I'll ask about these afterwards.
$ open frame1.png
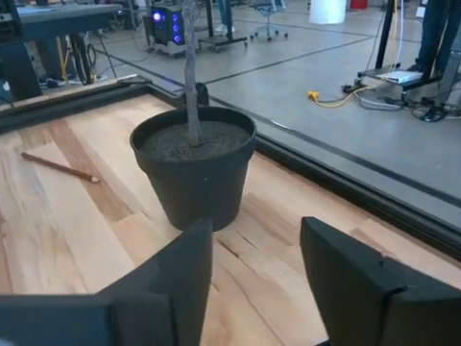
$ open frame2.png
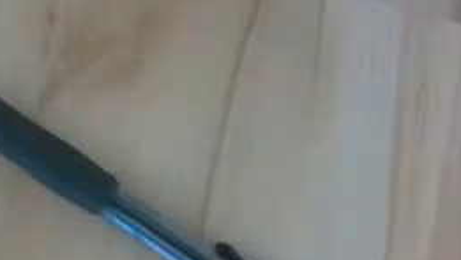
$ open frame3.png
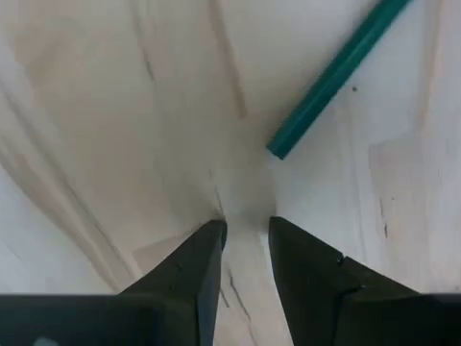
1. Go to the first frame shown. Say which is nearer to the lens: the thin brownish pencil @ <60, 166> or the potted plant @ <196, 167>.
The potted plant
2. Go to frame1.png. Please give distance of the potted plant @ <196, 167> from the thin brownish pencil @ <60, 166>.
286 mm
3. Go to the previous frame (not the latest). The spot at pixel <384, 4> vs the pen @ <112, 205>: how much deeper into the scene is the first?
39 mm
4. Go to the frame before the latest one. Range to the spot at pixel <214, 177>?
157 mm
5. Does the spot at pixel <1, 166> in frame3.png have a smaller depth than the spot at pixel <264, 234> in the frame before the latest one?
Yes
